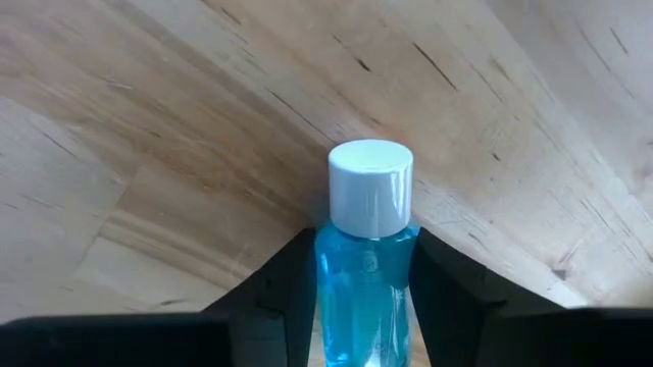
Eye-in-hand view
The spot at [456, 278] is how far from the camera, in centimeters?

6.9cm from the camera.

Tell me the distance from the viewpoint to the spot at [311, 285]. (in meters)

0.087m from the camera.

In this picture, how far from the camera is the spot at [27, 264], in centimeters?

8.3cm or so.

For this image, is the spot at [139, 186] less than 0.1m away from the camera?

Yep

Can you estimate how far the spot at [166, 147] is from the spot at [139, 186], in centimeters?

~1.3cm

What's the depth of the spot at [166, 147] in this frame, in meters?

Looks like 0.076m.

